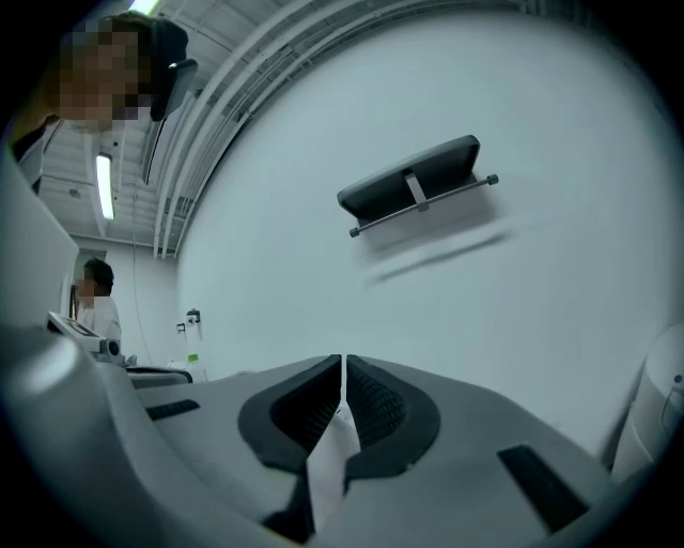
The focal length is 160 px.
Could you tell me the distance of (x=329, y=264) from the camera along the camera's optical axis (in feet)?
1.358

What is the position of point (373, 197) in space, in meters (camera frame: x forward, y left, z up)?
(0.305, -0.059, 0.156)

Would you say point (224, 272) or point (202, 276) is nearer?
point (224, 272)

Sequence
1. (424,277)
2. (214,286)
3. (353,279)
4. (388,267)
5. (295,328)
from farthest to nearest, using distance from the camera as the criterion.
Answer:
(214,286), (295,328), (353,279), (388,267), (424,277)

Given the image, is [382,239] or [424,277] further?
[382,239]

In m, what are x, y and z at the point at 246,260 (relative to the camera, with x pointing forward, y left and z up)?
(0.655, 0.436, 0.064)

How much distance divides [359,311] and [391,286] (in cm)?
9.4

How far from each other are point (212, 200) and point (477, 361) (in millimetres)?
1942

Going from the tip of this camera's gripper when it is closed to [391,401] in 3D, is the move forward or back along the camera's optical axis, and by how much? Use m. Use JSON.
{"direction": "back", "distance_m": 0.050}

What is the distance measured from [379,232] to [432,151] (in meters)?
0.191

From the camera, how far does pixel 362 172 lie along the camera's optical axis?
15.12 inches

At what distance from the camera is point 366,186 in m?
0.276

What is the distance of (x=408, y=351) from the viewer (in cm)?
30.0

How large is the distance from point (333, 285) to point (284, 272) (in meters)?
0.197

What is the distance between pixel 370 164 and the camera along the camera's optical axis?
0.375m

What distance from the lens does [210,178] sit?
1353mm

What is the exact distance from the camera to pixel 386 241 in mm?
343

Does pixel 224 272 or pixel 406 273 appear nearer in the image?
pixel 406 273

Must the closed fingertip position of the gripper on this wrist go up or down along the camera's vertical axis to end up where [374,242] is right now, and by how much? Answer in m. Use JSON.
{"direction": "up", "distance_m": 0.126}

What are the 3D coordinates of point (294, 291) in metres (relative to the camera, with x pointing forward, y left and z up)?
(0.474, 0.150, -0.050)

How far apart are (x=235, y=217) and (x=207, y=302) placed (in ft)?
2.191

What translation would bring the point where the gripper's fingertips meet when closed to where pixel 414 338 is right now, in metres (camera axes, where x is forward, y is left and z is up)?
(0.191, -0.147, -0.075)

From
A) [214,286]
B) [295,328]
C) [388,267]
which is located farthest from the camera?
[214,286]

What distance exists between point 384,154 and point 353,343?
1.568 ft

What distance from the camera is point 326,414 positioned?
0.252ft

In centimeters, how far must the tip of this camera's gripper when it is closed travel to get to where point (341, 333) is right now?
28.9

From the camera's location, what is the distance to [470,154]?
20.6cm
